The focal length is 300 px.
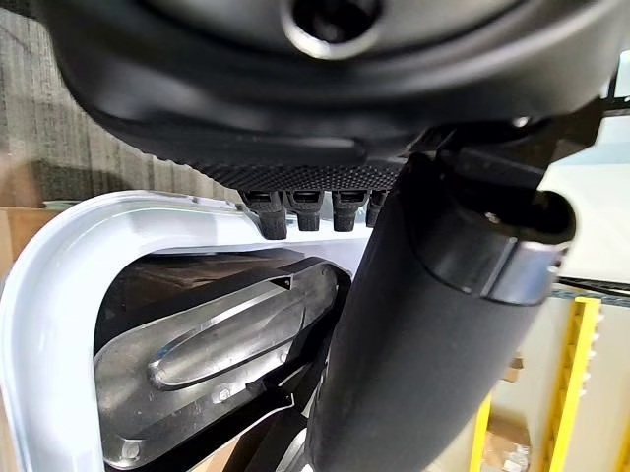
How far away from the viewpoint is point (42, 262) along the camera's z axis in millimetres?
117

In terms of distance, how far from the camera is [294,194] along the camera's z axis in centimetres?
12.5

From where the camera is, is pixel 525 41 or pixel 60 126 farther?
pixel 60 126

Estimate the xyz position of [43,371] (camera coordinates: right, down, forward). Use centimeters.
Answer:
(-11.6, 5.0, 11.9)

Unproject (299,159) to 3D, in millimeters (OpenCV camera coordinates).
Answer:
(-6, -19, 63)

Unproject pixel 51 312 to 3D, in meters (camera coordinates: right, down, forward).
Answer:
(-0.113, 0.026, 0.119)

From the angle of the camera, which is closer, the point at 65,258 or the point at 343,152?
the point at 343,152

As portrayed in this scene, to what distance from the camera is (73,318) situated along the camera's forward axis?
12.6cm

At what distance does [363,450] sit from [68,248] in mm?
136

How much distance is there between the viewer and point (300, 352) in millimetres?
322

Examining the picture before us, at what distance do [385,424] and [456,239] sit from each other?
0.043 meters

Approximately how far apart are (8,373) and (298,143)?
0.147m

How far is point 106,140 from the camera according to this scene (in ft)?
1.612

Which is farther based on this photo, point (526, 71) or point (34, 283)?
point (34, 283)

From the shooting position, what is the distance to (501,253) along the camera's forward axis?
0.151 ft

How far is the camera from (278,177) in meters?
0.088

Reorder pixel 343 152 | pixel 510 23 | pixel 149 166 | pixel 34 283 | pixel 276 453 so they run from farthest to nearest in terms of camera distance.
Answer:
pixel 149 166, pixel 276 453, pixel 34 283, pixel 343 152, pixel 510 23

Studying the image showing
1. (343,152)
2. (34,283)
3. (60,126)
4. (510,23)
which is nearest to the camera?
(510,23)

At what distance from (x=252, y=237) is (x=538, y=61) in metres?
0.159

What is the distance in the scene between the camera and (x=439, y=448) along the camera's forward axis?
0.219 ft

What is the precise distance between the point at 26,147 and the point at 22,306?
46.2 cm

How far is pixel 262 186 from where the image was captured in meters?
0.095

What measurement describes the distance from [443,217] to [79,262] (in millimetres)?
146
